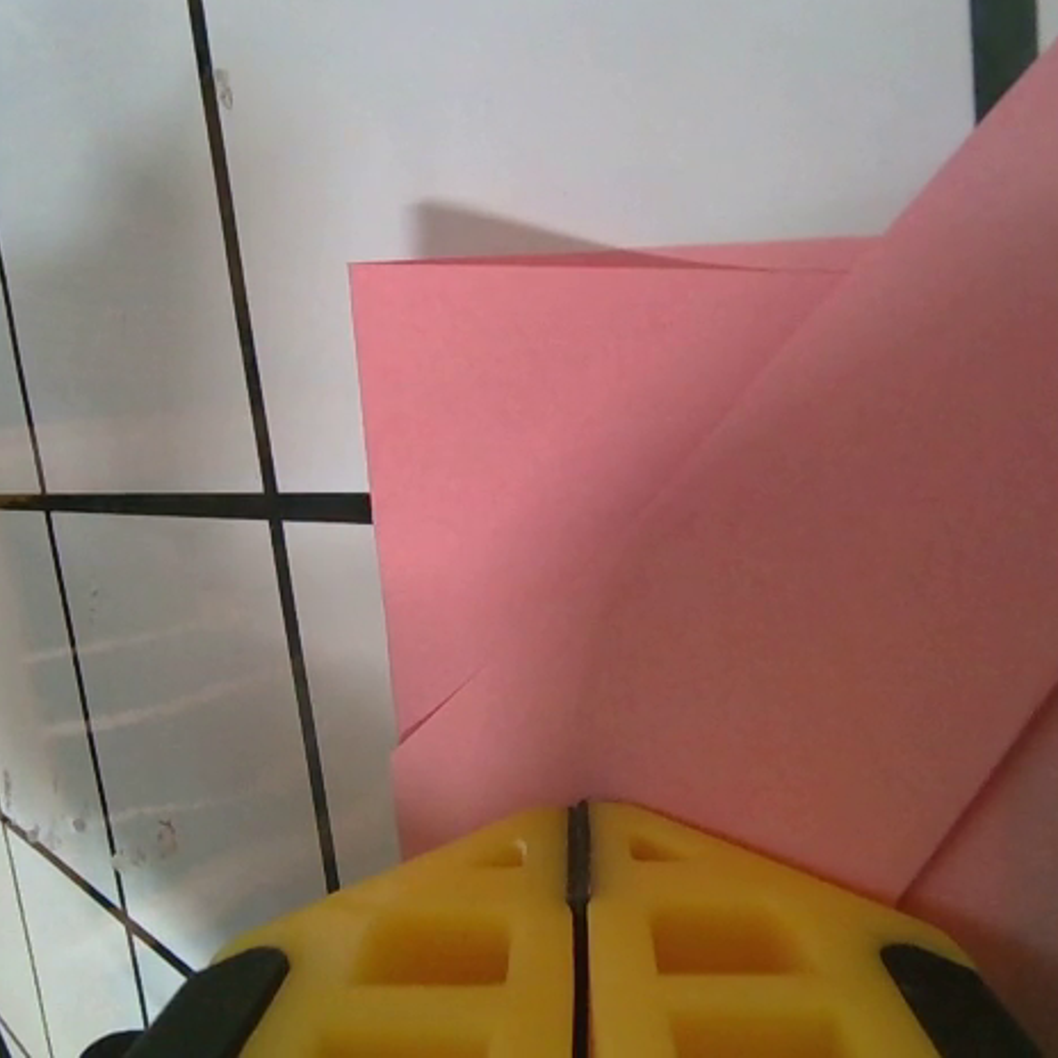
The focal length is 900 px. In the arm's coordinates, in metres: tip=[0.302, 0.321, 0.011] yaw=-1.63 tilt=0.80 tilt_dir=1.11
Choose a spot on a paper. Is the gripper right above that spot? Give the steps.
Paper: pixel (746, 582)
Spot straight below the gripper: (590, 848)
Error right in the picture ~ 0.019 m
Error up in the picture ~ 0.032 m
Picture right, in the arm's axes = (cos(yaw), sin(yaw)) = (cos(-1.63), sin(-1.63)) = (-0.059, -0.998)
Picture up, in the arm's axes = (-sin(yaw), cos(yaw)) = (0.998, -0.059)
Move = error right * picture right + error up * picture up = 0.019 * (-0.059, -0.998) + 0.032 * (0.998, -0.059) = (0.031, -0.021) m
Goal = tip + move = (0.302, 0.321) + (0.031, -0.021) = (0.333, 0.300) m
Length of the move = sqrt(0.031**2 + (-0.021)**2) = 0.037 m
Lined up (within 0.02 m)? 0.037 >= 0.02, so no
